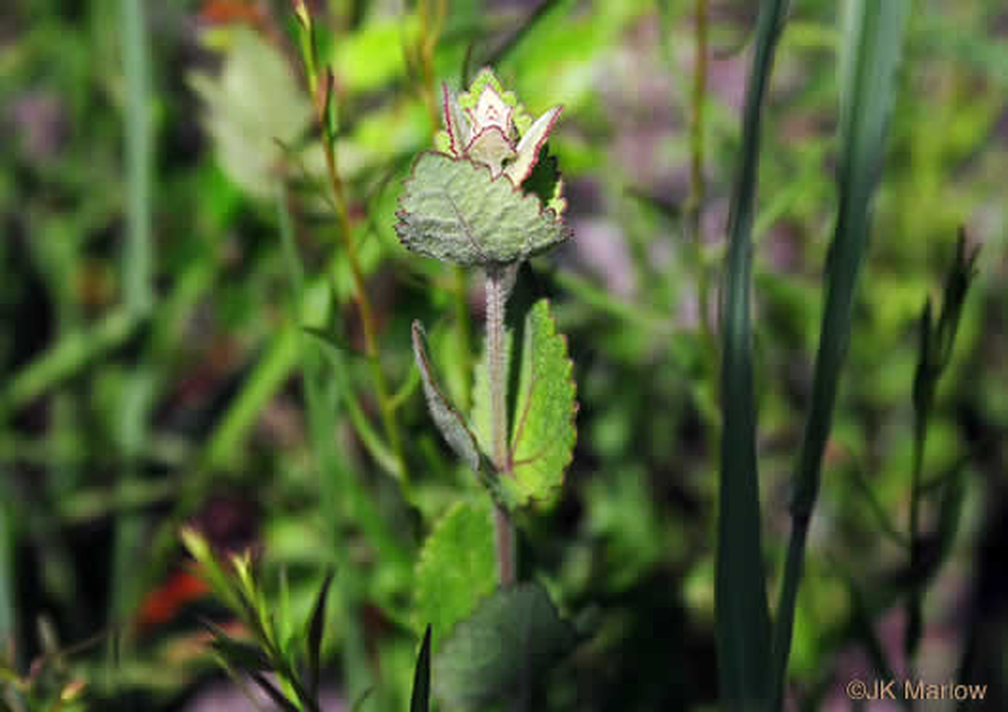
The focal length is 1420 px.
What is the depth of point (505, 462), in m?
0.276
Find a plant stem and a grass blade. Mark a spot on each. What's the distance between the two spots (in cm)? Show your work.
Plant stem: pixel (361, 299), depth: about 29.4 cm
Grass blade: pixel (317, 638), depth: about 27.6 cm
Difference in the image plane: about 6.7 cm
Depth difference = 29.4 - 27.6 = 1.8 cm
Total distance = sqrt(difference in the image plane^2 + depth difference^2) = sqrt(6.7^2 + 1.8^2) = 6.9 cm
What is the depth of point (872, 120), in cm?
26.0
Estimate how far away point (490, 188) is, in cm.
24.2
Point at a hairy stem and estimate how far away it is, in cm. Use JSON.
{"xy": [498, 412], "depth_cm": 26.7}
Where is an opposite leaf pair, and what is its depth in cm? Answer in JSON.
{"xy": [528, 422], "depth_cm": 27.5}
